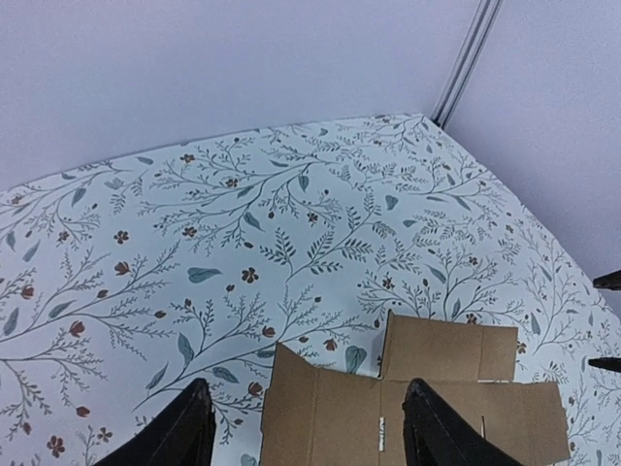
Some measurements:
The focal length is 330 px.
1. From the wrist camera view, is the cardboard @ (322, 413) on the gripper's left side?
nope
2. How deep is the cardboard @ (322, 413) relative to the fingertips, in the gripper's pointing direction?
0.091 meters
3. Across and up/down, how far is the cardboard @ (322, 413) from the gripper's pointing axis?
0.011 meters right; 0.147 meters down
